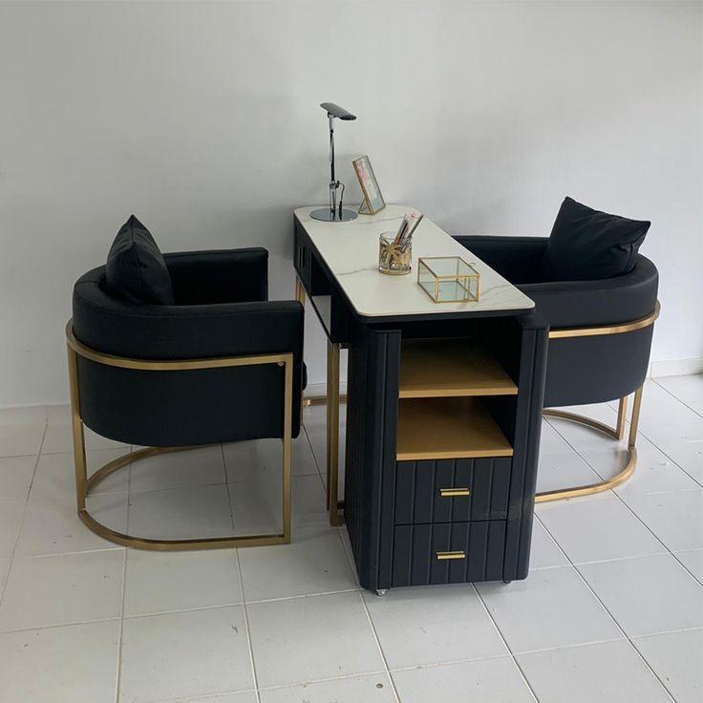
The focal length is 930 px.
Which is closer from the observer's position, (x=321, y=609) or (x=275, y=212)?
(x=321, y=609)

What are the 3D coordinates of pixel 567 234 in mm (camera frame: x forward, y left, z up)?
(3021, -701, 379)

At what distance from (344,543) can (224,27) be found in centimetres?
173

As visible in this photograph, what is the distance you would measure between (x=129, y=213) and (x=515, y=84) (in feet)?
4.78

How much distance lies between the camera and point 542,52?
132 inches

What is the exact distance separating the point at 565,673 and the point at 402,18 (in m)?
2.18

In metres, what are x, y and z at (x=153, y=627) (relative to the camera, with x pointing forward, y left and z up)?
(2.32, 0.49, -0.68)

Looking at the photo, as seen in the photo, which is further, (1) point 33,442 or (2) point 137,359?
(1) point 33,442

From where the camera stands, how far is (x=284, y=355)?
2.49 metres

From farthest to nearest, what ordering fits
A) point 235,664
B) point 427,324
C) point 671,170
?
point 671,170 → point 427,324 → point 235,664

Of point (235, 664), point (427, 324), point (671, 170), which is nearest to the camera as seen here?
point (235, 664)

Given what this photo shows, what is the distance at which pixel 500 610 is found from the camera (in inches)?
94.4

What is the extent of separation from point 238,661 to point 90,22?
2.04 metres

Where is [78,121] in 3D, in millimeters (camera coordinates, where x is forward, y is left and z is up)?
(3109, 909, 766)

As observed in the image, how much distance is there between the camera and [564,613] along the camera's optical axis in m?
2.39

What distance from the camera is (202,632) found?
230cm

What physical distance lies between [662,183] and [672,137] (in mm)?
181

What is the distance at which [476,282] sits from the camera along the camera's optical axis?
2.37 metres

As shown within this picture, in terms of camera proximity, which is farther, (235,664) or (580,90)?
(580,90)

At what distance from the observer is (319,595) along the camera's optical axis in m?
2.45

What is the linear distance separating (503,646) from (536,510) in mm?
676

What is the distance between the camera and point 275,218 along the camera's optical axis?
337 cm

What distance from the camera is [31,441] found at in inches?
127
